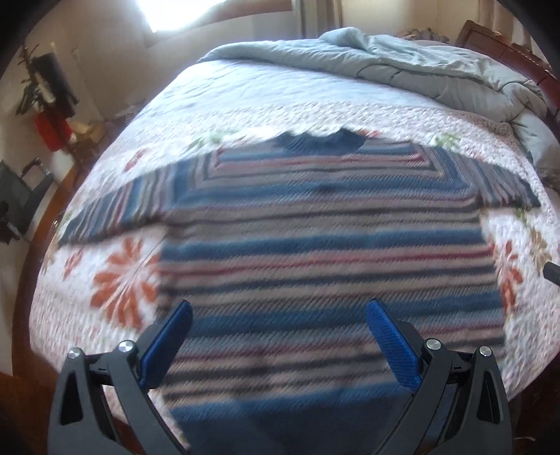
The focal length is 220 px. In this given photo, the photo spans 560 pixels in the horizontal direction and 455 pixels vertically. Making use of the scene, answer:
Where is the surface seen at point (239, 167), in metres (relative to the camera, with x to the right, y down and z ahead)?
(-0.073, -0.128, 0.372)

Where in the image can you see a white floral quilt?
(118, 280)

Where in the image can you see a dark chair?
(21,195)

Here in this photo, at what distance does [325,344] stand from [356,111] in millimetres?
568

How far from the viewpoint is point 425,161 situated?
0.34 metres

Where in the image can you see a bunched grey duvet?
[420, 66]

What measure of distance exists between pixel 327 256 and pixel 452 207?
9.49 inches

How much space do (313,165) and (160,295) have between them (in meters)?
0.32

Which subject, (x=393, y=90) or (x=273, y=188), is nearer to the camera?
(x=273, y=188)

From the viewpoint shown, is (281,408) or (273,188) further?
(273,188)

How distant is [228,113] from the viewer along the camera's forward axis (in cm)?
56.1

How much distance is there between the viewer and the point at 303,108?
0.53 m

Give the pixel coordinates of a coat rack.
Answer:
(48,91)

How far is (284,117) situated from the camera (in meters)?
0.50

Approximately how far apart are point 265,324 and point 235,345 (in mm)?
43

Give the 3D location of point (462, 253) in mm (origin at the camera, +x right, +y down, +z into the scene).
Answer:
(271, 23, 233)

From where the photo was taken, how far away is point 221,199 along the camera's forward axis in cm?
32.9

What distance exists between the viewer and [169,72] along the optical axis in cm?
130.9

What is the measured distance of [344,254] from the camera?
10.37 inches

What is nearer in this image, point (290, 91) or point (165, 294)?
point (165, 294)

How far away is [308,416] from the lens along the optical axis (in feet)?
0.56
